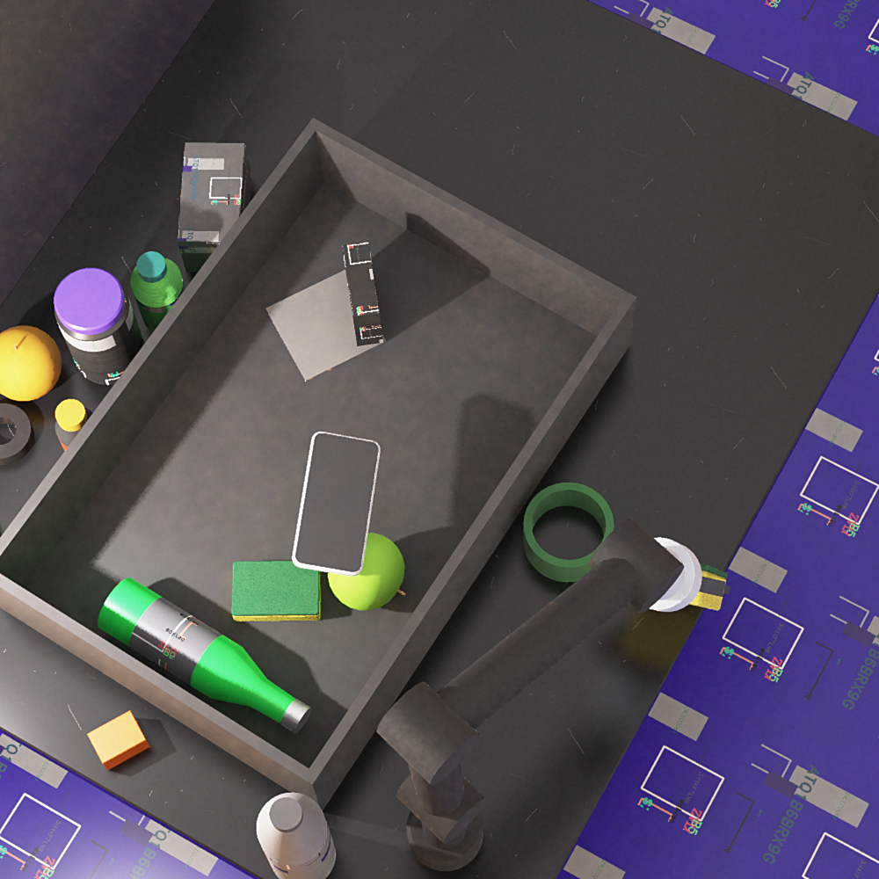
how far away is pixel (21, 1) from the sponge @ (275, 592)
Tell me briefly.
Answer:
About 0.68 meters apart.
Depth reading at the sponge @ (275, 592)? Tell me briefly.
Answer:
Maybe 2.28 meters.
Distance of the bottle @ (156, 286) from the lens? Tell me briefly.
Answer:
About 2.33 meters.
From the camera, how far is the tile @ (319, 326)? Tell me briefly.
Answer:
Maybe 2.41 meters.
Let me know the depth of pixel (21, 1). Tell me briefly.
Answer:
Estimated at 2.36 meters.
